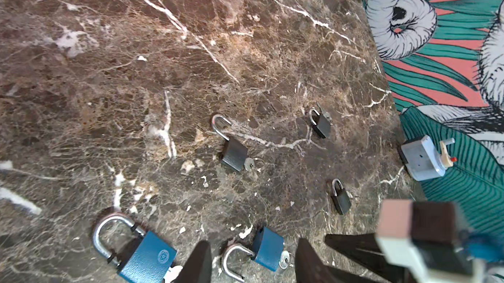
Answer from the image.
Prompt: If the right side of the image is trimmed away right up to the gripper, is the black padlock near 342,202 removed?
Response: yes

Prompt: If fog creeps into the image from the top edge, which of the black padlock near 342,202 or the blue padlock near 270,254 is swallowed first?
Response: the black padlock

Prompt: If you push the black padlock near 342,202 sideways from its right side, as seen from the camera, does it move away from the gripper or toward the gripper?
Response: toward the gripper

